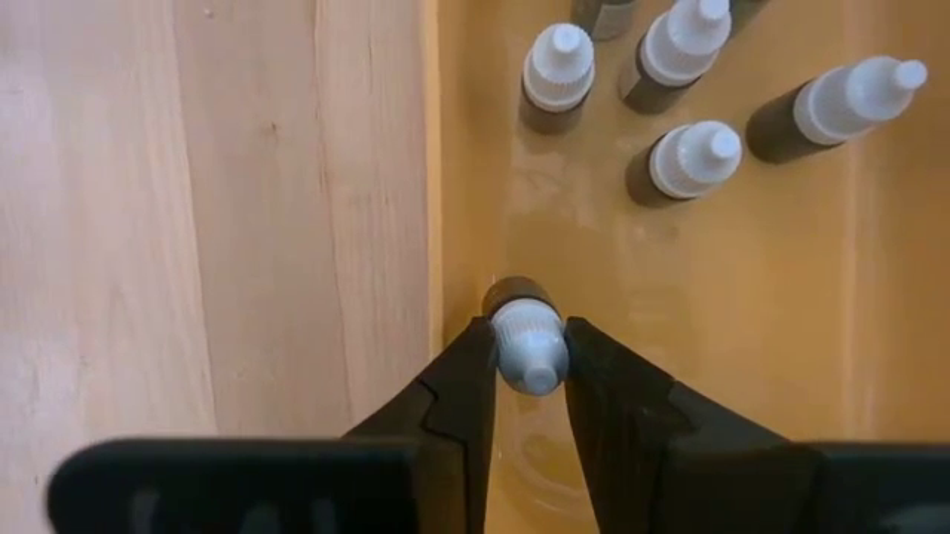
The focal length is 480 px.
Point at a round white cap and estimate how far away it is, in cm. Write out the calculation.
Pixel: (558, 61)
Opposite edges: (524, 68), (593, 68)
Apparent span = 593 - 524 = 69 px
Actual span ≈ 1.6 cm
Depth = focal length × actual span / apparent span = 480 × 1.6 / 69 = 11.1 cm
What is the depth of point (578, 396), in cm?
9.0
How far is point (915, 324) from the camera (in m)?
0.131
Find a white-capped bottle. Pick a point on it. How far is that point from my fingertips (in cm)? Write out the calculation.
Where the fingertips would meet: pixel (520, 345), depth ≈ 10.9 cm
White-capped bottle: pixel (858, 95), depth ≈ 10.7 cm
Forward = object depth - fingertip depth = 10.7 - 10.9 = -0.2 cm
Right of the fingertips ≈ 7.6 cm
Down from the fingertips ≈ -5.6 cm
Total distance = √(forward² + right² + down²) = √((-0.2)² + 7.6² + (-5.6)²) = 9.4 cm
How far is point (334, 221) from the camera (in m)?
0.157
